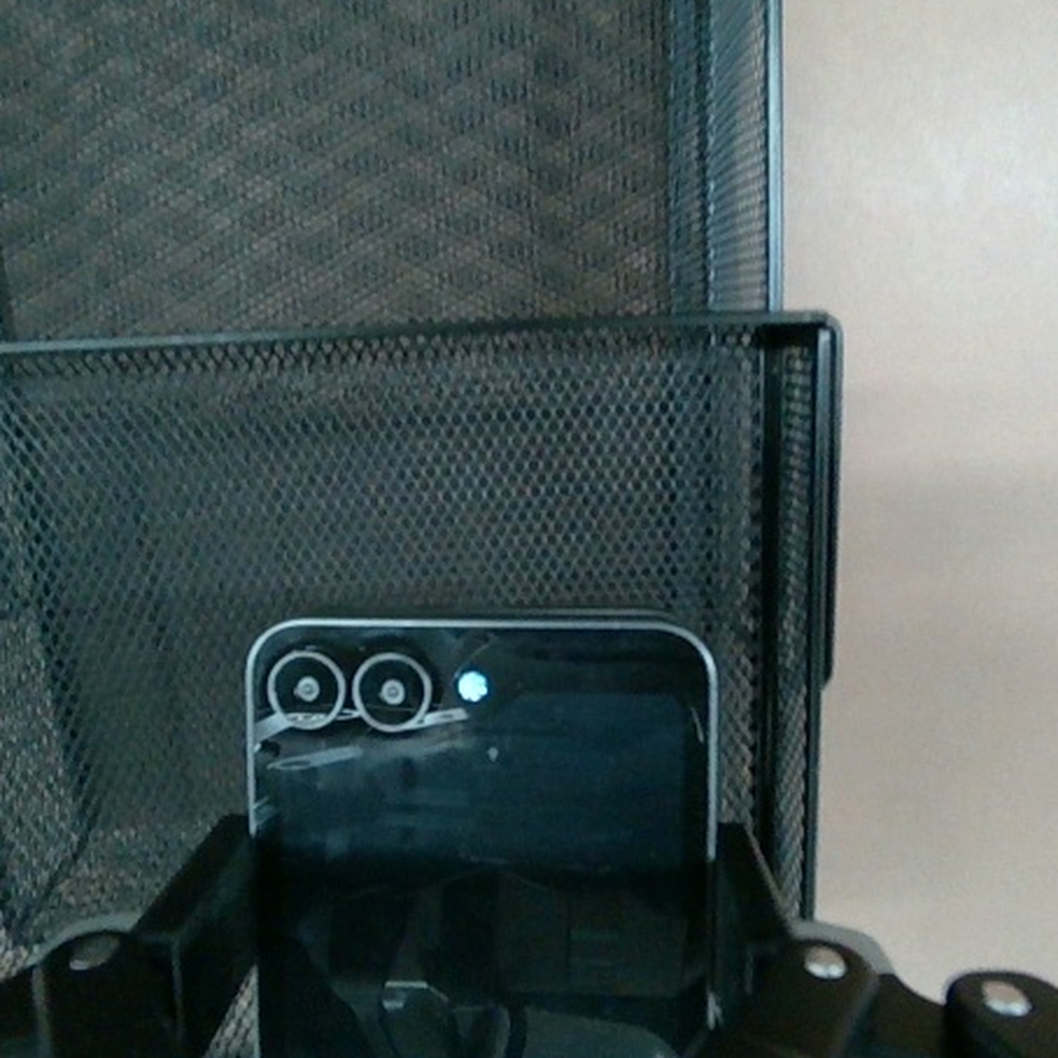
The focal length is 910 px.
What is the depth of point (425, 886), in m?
0.14
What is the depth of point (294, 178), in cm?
30.7
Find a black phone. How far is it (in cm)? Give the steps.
Pixel: (485, 791)
Edge pixels: (257, 854), (714, 846)
Size in the image = √((714 - 257)² + (854 - 846)²) = 457 px
True size ≈ 7.2 cm
Depth = focal length · true size / size in the image = 910 · 7.2 / 457 = 14.3 cm
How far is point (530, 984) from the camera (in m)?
0.14
